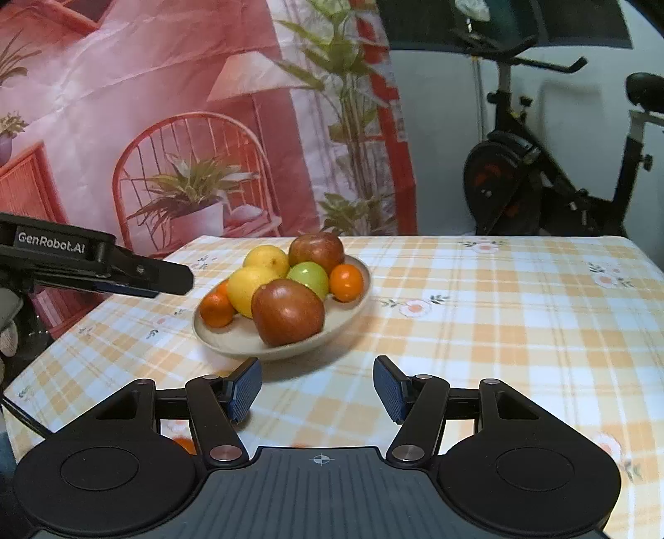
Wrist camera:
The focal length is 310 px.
- farther-by the spot at <501, 137> vs the spot at <425, 261>: 59.5 centimetres.
- the spot at <281, 431> z distance from camera: 20.4 centimetres.
- the spot at <318, 195> distance to camera: 87.7 centimetres.
- farther one between the spot at <316, 121> and the spot at <441, 169>: The spot at <441, 169>.
- sensor-to-spot at <382, 102> distance: 84.5 centimetres.
